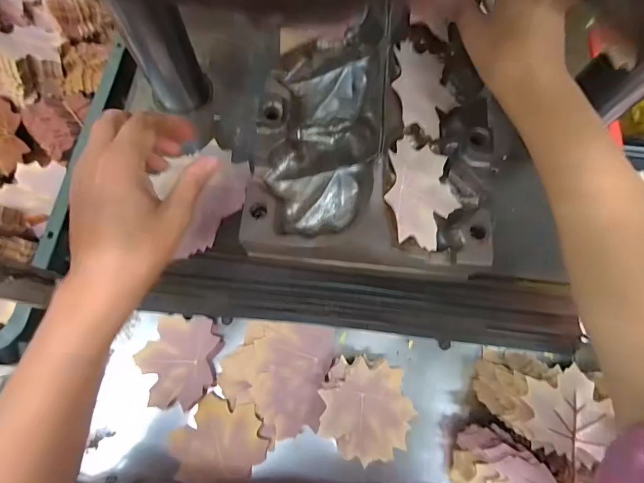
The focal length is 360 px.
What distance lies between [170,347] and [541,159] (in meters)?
0.376

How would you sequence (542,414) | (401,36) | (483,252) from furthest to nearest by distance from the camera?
(542,414)
(401,36)
(483,252)

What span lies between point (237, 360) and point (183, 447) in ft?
0.319

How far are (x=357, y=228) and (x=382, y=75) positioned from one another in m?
0.120

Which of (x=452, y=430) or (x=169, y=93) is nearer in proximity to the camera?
(x=169, y=93)

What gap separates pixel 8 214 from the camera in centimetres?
39.1

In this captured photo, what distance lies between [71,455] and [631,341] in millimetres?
348

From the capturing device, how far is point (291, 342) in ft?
1.283

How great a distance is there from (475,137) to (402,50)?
0.307ft

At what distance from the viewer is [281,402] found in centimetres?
37.4

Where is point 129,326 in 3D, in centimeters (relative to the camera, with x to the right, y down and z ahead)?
(-21.5, 9.5, 40.4)

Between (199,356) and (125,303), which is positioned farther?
(199,356)

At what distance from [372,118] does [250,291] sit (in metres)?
0.212

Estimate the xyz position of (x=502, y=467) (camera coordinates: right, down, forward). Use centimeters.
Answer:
(16.6, 20.8, 33.2)

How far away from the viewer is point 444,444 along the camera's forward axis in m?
0.383

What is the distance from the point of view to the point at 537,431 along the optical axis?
1.059 feet

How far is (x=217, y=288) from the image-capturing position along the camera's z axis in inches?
14.45

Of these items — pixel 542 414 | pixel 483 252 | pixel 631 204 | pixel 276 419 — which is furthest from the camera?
pixel 276 419

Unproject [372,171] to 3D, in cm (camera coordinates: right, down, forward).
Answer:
(3.4, -4.7, 24.1)

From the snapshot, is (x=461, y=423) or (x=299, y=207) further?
(x=461, y=423)

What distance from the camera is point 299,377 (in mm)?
383

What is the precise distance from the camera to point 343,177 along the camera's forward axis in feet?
0.865

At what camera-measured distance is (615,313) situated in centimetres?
20.9
